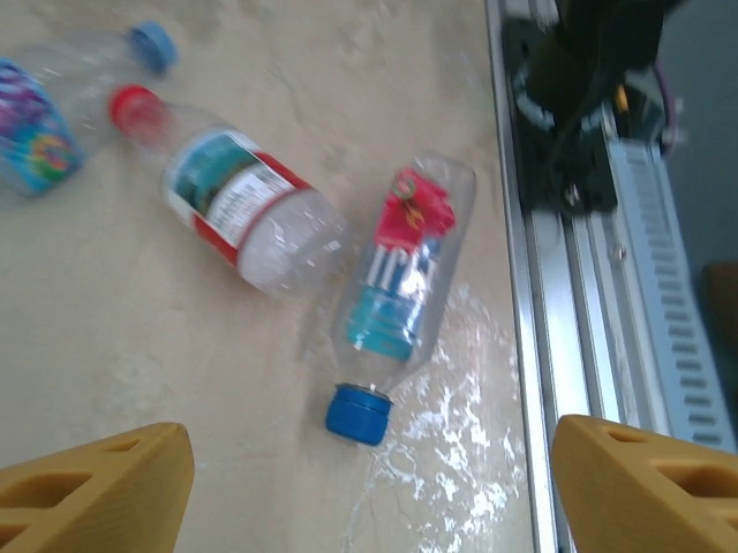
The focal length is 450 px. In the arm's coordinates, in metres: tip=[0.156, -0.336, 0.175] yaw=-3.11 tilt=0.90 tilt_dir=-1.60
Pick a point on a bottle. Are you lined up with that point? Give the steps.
Bottle: at (385, 327)
Spot straight below the gripper: (340, 466)
Gap right in the image ≈ 0.019 m
Gap up in the image ≈ 0.062 m
Image right, in the arm's axes = (cos(yaw), sin(yaw)) = (cos(-3.11), sin(-3.11)) = (-1.000, -0.032)
Image up, in the arm's axes = (-sin(yaw), cos(yaw)) = (0.032, -1.000)
Move = gap right × image right + gap up × image up = 0.019 × (-1.000, -0.032) + 0.062 × (0.032, -1.000) = (-0.017, -0.063) m
New position = tip + move = (0.156, -0.336) + (-0.017, -0.063) = (0.139, -0.399) m
Length of the move = √((-0.017)² + (-0.063)²) = 0.065 m
Lined up (within 0.02 m)? 0.065 ≥ 0.02, so no
